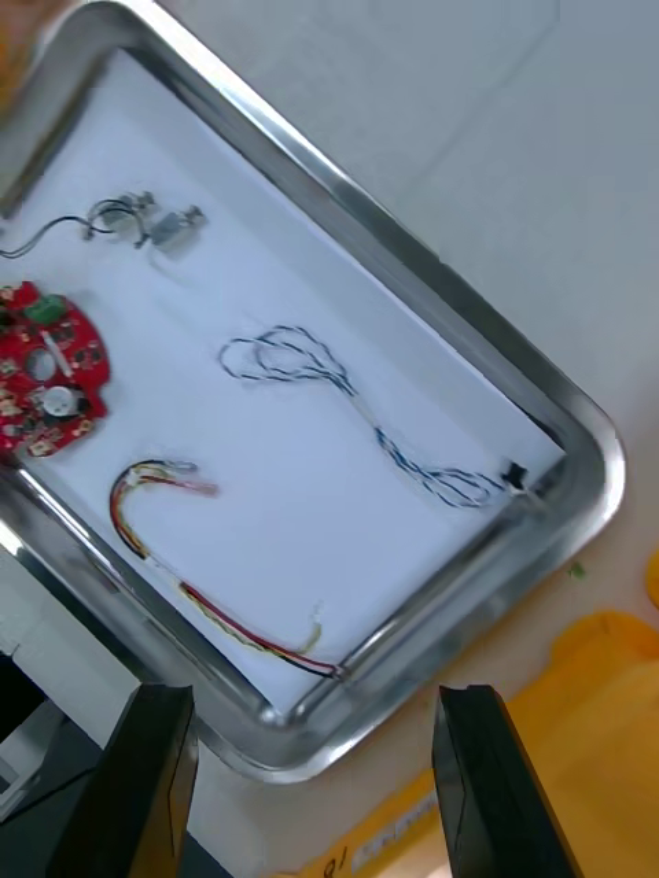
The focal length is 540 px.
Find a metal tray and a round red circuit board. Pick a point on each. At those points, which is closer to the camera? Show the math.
Metal tray: at (591, 476), depth ≈ 24.2 cm
Round red circuit board: at (51, 371), depth ≈ 29.8 cm
Depths: 24.2 < 29.8
Closer to the camera: metal tray
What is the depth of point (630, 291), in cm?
25.1
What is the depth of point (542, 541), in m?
0.248
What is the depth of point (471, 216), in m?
0.258
